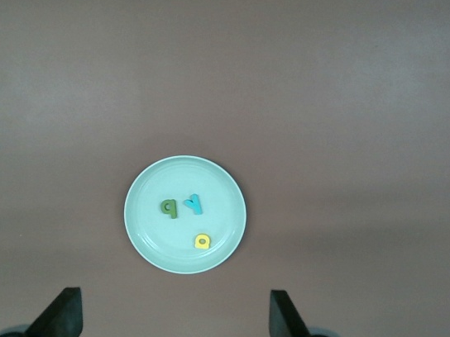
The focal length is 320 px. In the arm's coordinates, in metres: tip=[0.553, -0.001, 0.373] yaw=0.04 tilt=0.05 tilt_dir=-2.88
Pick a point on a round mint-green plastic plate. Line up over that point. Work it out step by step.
Round mint-green plastic plate: pixel (161, 237)
Where the gripper would land: (201, 188)
Error right in the picture ≈ -0.069 m
Error up in the picture ≈ -0.086 m
Picture right, in the arm's axes = (cos(yaw), sin(yaw)) = (cos(0.04), sin(0.04)) = (0.999, 0.040)
Picture up, in the arm's axes = (-sin(yaw), cos(yaw)) = (-0.040, 0.999)
Move = error right × picture right + error up × picture up = -0.069 × (0.999, 0.040) + (-0.086) × (-0.040, 0.999) = (-0.065, -0.089) m
Goal = tip + move = (0.553, -0.001) + (-0.065, -0.089) = (0.488, -0.090) m
Distance to move = √((-0.065)² + (-0.089)²) = 0.110 m
Lined up already (within 0.02 m)? 0.110 ≥ 0.02, so no
